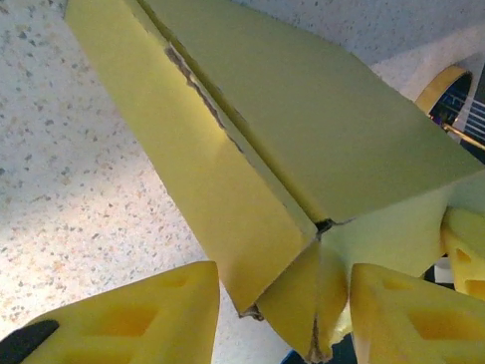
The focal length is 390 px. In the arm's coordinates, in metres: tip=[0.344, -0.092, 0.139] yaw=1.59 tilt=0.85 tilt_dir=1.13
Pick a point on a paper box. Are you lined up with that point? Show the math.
Paper box: pixel (304, 172)
Where the gripper would land if lowered straight down: (284, 283)
Error right in the image ≈ 0.017 m
Error up in the image ≈ 0.018 m
Image right, in the arm's axes = (cos(yaw), sin(yaw)) = (cos(1.59), sin(1.59)) = (-0.019, 1.000)
Image up, in the arm's axes = (-sin(yaw), cos(yaw)) = (-1.000, -0.019)
Move = error right × image right + error up × image up = 0.017 × (-0.019, 1.000) + 0.018 × (-1.000, -0.019) = (-0.018, 0.017) m
Target = tip + move = (0.344, -0.092) + (-0.018, 0.017) = (0.326, -0.075) m
Length of the move = √((-0.018)² + 0.017²) = 0.025 m
Lined up (within 0.02 m)? 0.025 ≥ 0.02, so no
